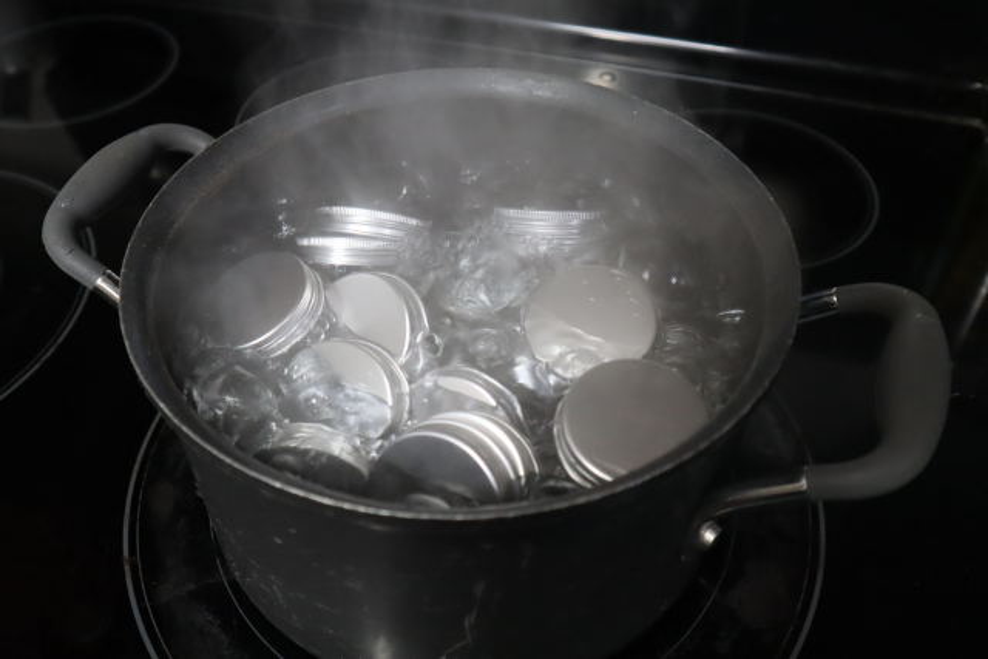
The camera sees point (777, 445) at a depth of 52 cm.
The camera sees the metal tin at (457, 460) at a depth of 41 cm.
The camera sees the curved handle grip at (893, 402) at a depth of 41 cm.
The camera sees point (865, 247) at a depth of 57 cm.
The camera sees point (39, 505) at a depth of 49 cm.
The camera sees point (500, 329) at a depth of 50 cm.
